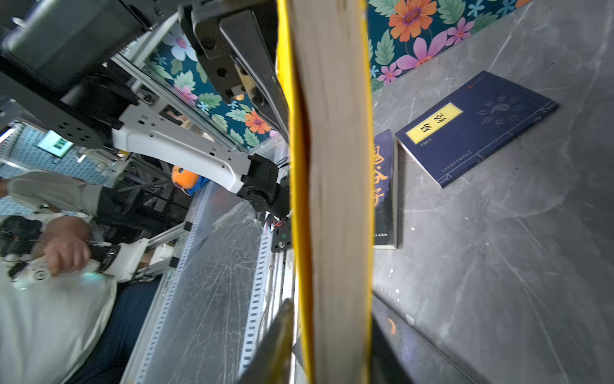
1. Specify the displacement of the fingertips to the navy book seen at 491,109, resolved along the gripper's left-right, up-down and forward-back axes. Roughly is fine.
right 0.28 m, up 0.03 m and forward 0.30 m
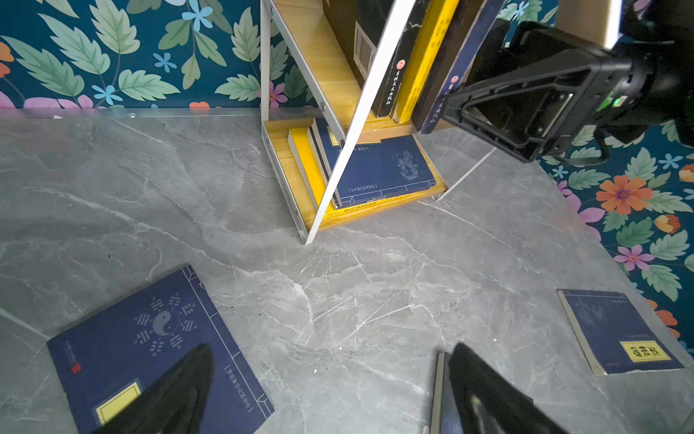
2. Specify the displacement of the fingertips to the yellow book seen at 439,17, resolved along the gripper's left-right, up-down and forward-back axes. Roughly is fine.
right 0.07 m, up 0.12 m and forward 0.12 m
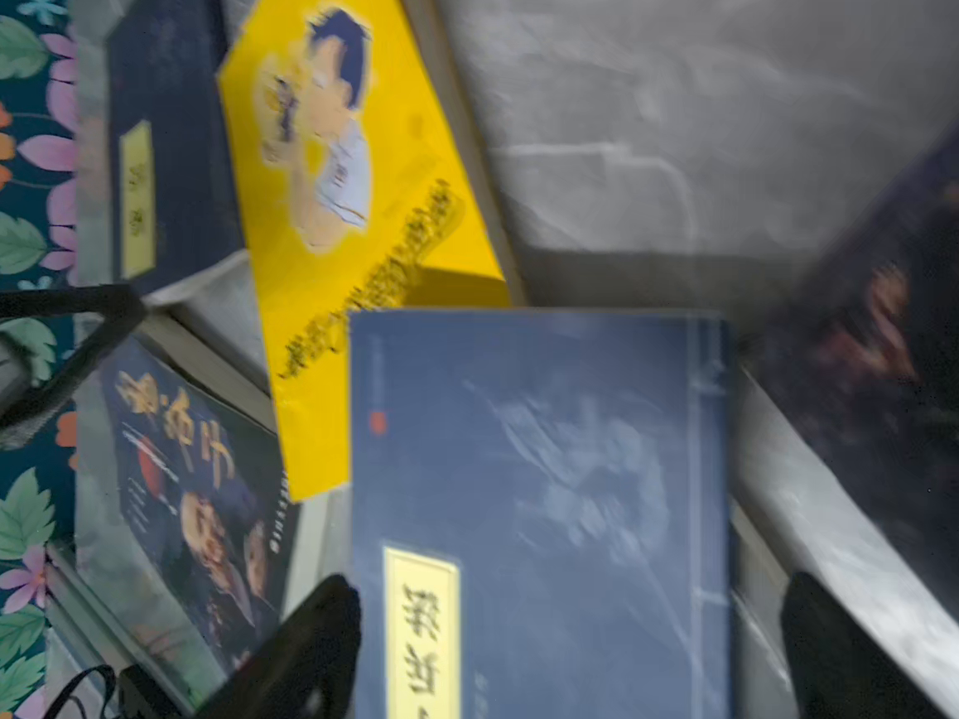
3. Specify the displacement of the fingertips to the yellow book seen at 369,214, resolved along the gripper's left-right, up-down and forward-back axes. Roughly is fine.
left 0.08 m, up 0.01 m and forward 0.16 m
